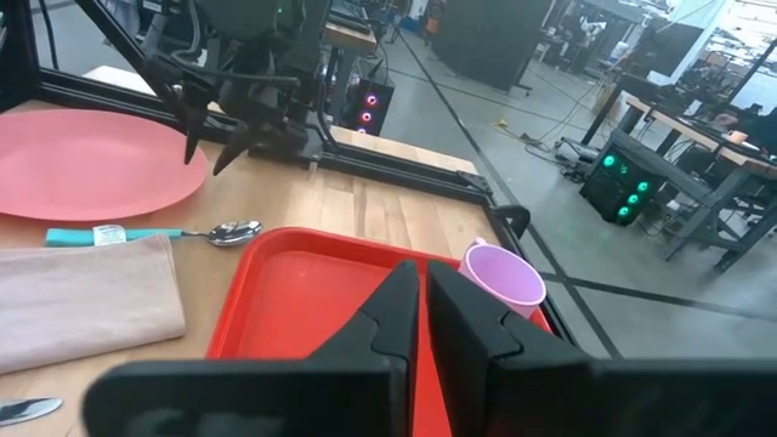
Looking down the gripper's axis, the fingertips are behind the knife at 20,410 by 3.9 inches.
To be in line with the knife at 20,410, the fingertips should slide 9.8 inches to the left.
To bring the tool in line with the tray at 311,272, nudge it left.
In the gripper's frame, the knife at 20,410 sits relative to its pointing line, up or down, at 6.0 inches down.
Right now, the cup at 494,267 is 13.3 inches from the gripper tips.
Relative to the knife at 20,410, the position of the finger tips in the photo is higher.
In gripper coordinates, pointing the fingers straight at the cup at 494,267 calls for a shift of 4.1 inches to the right and 5.7 inches down.
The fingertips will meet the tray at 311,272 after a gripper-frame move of 3.8 inches to the left, 6.2 inches down and 11.7 inches forward.
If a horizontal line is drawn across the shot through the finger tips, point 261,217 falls above it.
